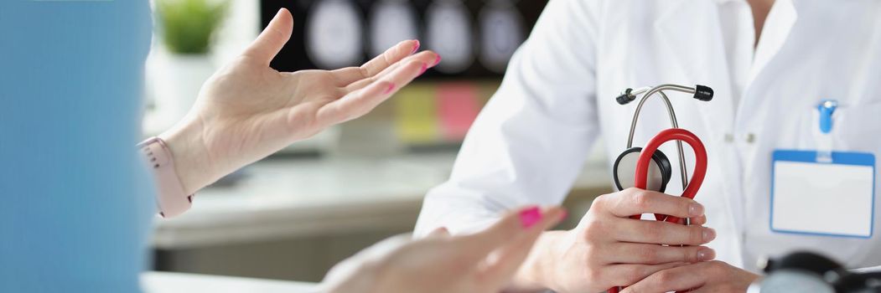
[request] is the id badge over 0.2 m wide
[reply] nope
[request] wondering how long the stethoscope chest piece is
(in meters) Reply in plain English.
[reply] close to 0.041 m
[request] What's the overall length of the blue badge clip @ (826,131) (meters)? Reply in plain English.
[reply] I'd guess 0.051 m.
[request] Which is the more faraway one, the id badge or the white plant pot? Reply in plain English.
[reply] The farther one is the white plant pot.
[request] Camera-wise, the stethoscope chest piece or the blue badge clip @ (826,131), which is closer? Reply in plain English.
[reply] It's the stethoscope chest piece.
[request] Tell me the distance between the blue badge clip @ (826,131) and the white plant pot @ (178,84). (in meters) Reply in plain English.
[reply] They're about 1.104 m apart.
